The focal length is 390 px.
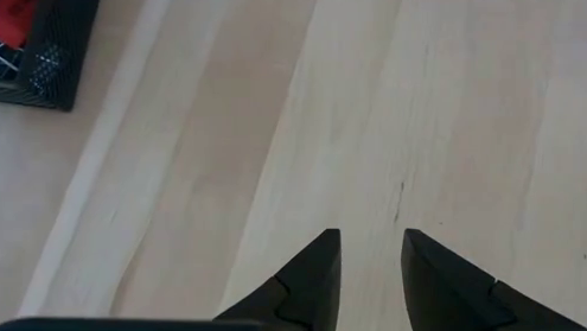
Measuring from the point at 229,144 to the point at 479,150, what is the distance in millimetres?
136

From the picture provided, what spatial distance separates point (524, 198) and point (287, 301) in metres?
0.181

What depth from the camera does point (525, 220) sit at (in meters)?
0.192

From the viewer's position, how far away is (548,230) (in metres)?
0.190

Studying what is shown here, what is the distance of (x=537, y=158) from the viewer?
0.653 feet

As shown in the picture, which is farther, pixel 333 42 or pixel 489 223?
pixel 333 42

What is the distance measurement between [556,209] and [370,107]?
0.115 m

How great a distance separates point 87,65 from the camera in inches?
8.84

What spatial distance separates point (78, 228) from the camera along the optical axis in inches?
8.04

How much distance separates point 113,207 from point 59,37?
0.090 m

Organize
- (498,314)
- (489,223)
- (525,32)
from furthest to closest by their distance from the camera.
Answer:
1. (525,32)
2. (489,223)
3. (498,314)

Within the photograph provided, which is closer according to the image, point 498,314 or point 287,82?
point 498,314

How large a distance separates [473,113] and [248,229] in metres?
0.138

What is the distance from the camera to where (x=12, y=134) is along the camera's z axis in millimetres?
217

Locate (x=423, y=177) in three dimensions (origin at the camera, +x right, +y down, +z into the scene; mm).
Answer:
(70, 6, 200)

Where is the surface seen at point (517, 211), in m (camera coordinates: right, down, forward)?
(0.120, 0.025, 0.193)

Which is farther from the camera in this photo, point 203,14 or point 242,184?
point 203,14

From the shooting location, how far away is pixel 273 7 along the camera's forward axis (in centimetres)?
22.7

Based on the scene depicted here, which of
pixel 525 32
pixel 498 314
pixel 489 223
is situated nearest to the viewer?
pixel 498 314

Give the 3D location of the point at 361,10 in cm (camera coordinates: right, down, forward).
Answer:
(4.0, -9.0, 22.4)

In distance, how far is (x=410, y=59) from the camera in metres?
0.216

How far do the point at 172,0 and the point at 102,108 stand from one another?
0.073 meters

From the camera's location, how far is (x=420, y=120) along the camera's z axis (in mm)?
208
